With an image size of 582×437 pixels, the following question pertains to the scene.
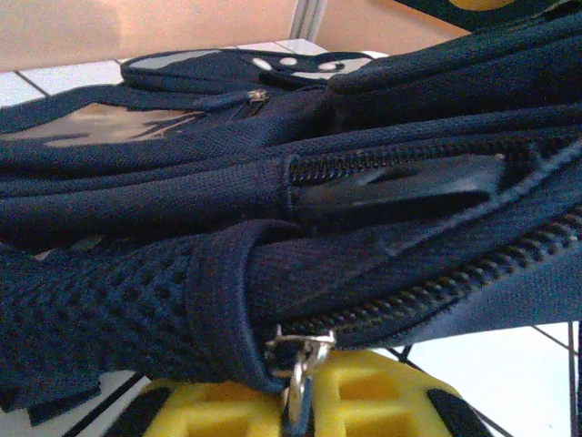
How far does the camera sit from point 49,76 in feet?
1.087

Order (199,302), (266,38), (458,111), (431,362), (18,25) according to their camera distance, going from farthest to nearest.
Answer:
(266,38)
(18,25)
(431,362)
(458,111)
(199,302)

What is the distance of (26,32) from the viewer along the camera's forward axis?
344mm

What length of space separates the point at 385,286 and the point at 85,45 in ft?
1.512

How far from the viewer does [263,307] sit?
63mm

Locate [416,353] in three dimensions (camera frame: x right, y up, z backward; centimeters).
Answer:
(7.6, -8.0, -21.5)

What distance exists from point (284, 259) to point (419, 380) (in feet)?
0.112

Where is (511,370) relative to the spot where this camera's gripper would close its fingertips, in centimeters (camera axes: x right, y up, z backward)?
(13.9, -6.1, -13.1)

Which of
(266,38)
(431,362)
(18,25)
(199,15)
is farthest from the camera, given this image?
(266,38)

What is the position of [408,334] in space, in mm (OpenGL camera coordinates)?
(21, -20, -64)

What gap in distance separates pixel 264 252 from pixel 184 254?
0.61 inches

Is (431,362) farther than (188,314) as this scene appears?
Yes

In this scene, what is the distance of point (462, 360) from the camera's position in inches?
8.67

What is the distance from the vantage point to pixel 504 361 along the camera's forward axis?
0.748 feet

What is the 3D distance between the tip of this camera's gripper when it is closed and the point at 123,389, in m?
0.105

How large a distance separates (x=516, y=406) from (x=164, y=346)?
0.225 m

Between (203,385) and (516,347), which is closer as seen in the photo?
(203,385)

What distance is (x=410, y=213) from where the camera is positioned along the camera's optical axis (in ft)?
0.210

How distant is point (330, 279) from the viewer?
0.061 m

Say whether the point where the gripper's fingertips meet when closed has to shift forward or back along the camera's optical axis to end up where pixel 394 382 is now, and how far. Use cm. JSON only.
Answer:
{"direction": "back", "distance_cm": 2.8}

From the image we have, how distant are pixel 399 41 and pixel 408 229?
684mm

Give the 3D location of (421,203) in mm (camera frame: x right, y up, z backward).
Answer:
(23, 3, -62)

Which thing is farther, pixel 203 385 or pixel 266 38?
pixel 266 38

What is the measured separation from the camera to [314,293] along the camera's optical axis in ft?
0.203

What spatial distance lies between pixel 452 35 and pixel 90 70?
549 millimetres

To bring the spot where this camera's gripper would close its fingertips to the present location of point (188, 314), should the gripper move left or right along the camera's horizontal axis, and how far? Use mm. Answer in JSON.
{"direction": "left", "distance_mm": 19}

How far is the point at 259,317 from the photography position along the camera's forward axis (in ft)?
0.208
